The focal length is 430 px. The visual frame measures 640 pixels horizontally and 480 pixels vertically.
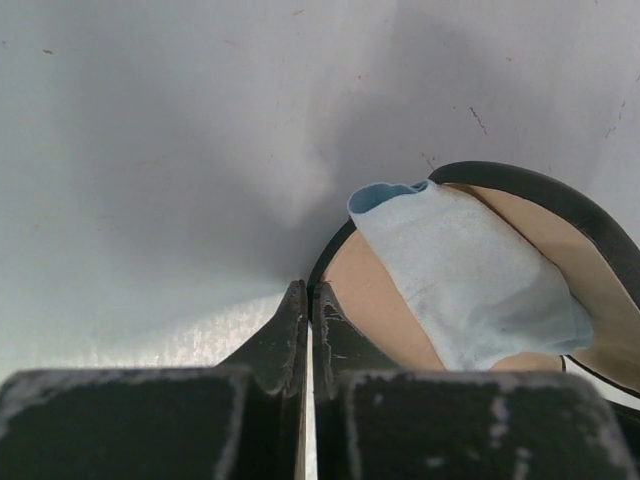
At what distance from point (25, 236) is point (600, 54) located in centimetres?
24.2

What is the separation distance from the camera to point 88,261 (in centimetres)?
12.1

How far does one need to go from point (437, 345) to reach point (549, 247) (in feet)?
0.244

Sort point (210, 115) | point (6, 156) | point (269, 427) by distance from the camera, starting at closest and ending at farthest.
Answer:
1. point (269, 427)
2. point (6, 156)
3. point (210, 115)

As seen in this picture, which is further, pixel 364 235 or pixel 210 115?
pixel 364 235

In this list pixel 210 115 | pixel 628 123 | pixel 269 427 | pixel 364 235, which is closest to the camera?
pixel 269 427

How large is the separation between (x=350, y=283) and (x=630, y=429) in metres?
0.114

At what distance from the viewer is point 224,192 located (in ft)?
0.440

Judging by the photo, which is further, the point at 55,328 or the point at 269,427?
the point at 55,328

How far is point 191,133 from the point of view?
124 millimetres

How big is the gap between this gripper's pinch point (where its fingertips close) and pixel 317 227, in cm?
2.3

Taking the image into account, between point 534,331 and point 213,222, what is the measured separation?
5.73 inches

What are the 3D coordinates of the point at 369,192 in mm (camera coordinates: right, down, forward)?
(17, -17, 152)

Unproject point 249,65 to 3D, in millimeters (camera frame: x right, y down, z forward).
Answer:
(-21, -52, 126)

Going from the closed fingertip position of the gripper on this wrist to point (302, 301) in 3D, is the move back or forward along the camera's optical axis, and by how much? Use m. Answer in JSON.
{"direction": "back", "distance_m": 0.024}

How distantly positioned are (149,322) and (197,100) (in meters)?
0.070

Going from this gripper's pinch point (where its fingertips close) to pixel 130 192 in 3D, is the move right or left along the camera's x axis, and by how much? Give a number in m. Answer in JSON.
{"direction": "left", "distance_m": 0.051}

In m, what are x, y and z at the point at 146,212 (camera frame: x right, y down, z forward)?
(-0.051, -0.008, 0.125)

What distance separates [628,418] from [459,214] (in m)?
0.100

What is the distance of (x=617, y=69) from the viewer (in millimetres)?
209

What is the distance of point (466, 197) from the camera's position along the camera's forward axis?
5.85 inches

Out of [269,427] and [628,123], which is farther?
[628,123]

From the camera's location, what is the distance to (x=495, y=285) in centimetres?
17.3

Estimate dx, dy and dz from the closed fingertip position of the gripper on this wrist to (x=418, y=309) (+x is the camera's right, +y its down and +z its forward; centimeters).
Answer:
(4.4, 1.1, 3.2)

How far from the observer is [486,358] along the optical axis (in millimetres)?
202

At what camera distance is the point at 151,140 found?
12.0 centimetres

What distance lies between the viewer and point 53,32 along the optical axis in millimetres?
102
